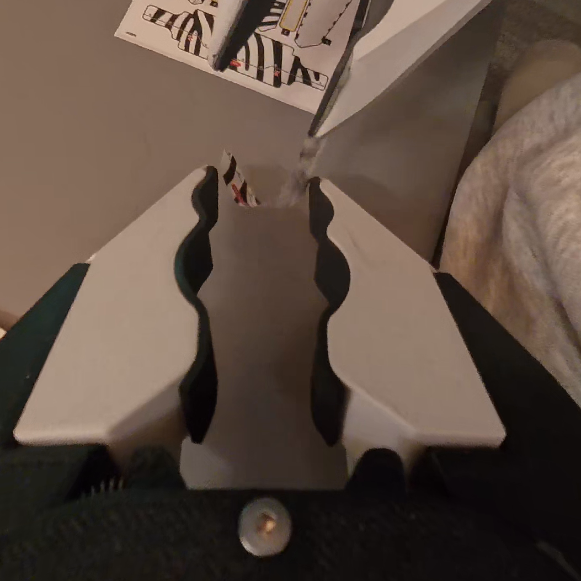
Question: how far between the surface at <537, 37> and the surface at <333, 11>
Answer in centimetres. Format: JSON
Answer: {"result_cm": 13.5}

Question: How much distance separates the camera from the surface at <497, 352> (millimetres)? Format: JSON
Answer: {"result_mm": 80}

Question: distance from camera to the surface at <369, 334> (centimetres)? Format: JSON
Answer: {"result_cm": 8.2}

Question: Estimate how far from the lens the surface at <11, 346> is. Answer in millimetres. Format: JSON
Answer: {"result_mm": 77}

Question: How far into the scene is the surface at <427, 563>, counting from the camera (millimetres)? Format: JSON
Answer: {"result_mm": 53}

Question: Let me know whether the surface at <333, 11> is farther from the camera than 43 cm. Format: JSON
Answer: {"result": false}

